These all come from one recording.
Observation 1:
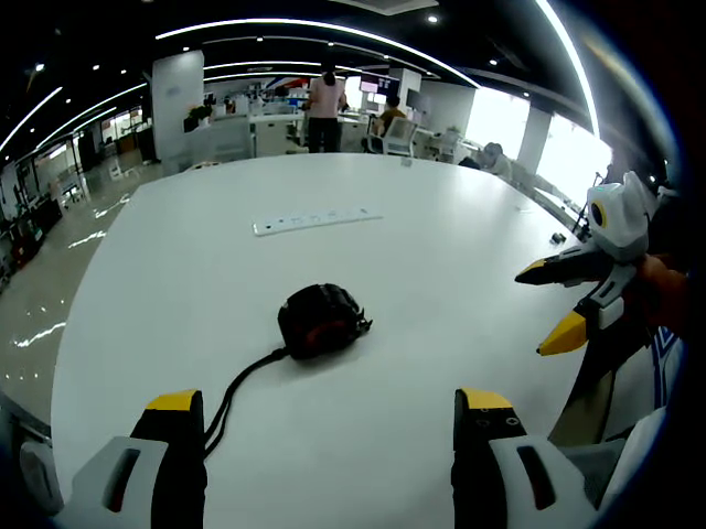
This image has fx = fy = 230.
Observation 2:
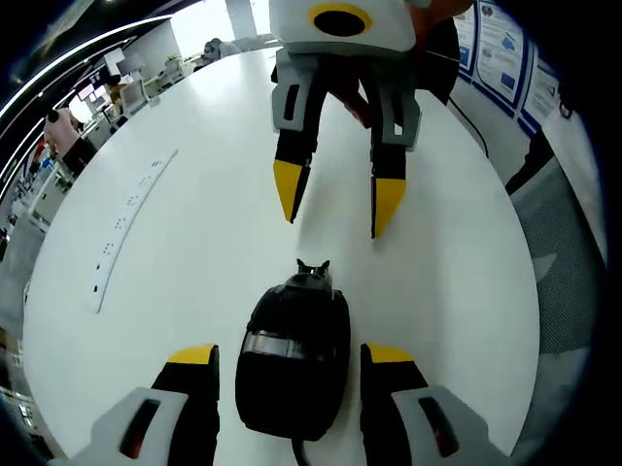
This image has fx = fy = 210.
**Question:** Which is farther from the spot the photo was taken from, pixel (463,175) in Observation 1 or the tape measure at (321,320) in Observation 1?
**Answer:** pixel (463,175) in Observation 1

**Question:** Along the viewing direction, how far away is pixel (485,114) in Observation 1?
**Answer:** 374.2cm, roughly.

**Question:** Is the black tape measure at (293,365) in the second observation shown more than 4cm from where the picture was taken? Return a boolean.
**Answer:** true

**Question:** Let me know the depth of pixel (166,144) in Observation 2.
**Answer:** That's 32.2cm.

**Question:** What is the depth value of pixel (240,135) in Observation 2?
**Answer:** 28.8cm.

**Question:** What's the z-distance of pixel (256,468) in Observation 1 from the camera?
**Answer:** The camera is 16.6cm from pixel (256,468) in Observation 1.

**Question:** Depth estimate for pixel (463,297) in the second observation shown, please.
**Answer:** That's 14.4cm.

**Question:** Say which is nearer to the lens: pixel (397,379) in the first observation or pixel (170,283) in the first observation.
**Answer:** Pixel (397,379) in the first observation is nearer the lens.

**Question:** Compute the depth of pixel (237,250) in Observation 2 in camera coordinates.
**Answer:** The depth is 18.7cm.

